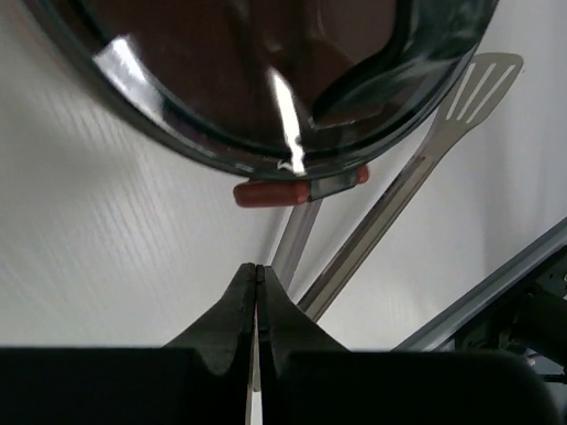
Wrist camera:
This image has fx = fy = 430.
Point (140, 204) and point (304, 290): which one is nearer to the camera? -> Point (140, 204)
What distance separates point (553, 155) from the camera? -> Approx. 42.1 cm
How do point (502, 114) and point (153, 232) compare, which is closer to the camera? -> Point (153, 232)
